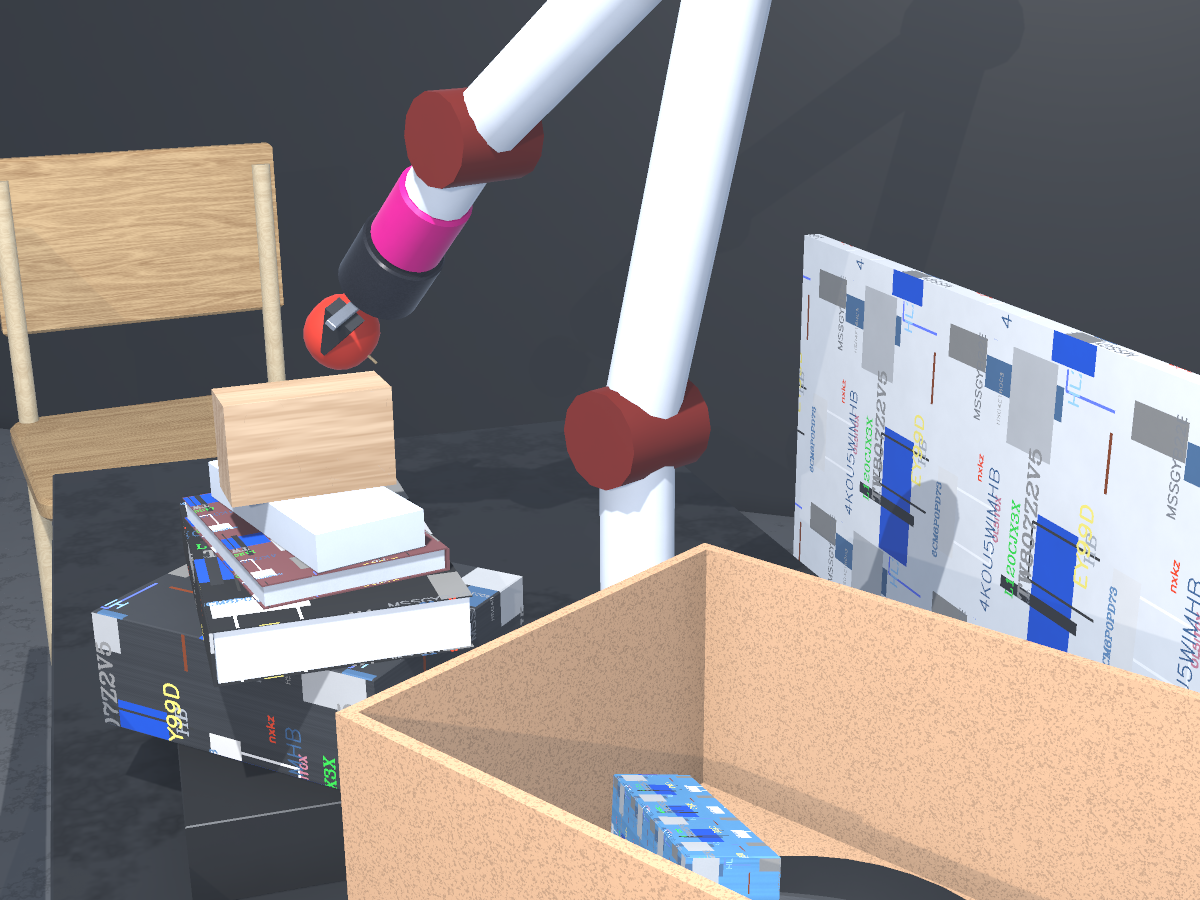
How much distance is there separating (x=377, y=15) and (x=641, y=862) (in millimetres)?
2782

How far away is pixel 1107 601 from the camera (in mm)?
1354

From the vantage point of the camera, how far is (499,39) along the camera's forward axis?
10.133 ft

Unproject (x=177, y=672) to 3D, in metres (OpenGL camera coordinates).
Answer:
(-0.262, -0.138, -0.948)

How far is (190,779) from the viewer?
0.93 meters

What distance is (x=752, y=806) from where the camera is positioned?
0.99 meters

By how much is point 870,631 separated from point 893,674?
0.03 meters

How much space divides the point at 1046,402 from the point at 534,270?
1.92 metres

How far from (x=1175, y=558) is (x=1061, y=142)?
170.7 cm

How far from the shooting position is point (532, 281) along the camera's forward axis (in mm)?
3224

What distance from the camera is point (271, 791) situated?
0.91 metres

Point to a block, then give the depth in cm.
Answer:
(304,437), 93.6 cm

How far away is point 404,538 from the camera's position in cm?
92.5

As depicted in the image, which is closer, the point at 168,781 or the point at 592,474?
the point at 168,781

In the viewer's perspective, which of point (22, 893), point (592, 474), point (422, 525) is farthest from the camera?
point (22, 893)

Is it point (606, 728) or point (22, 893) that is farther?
point (22, 893)

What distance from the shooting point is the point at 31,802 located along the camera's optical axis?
2142mm

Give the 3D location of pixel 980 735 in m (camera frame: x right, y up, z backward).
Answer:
(0.214, -0.161, -0.860)
